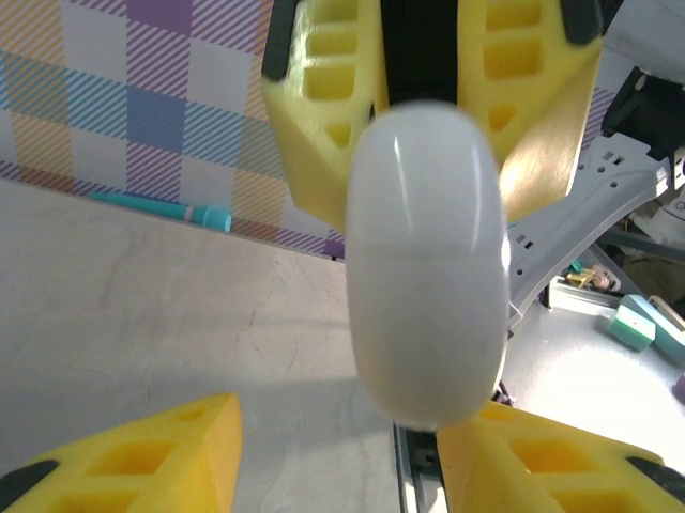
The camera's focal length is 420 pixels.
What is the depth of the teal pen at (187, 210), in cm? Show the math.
Physical span ≈ 20.9 cm
Opposite edges: (112, 192), (230, 221)
Apparent span = sqrt((230 - 112)^2 + (221 - 192)^2) = 122 px
Distance from the camera = focal length * physical span / apparent span = 420 * 20.9 / 122 = 72.0 cm
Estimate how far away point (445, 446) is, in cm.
8.6
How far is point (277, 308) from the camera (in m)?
0.543
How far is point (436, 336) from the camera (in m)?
0.059
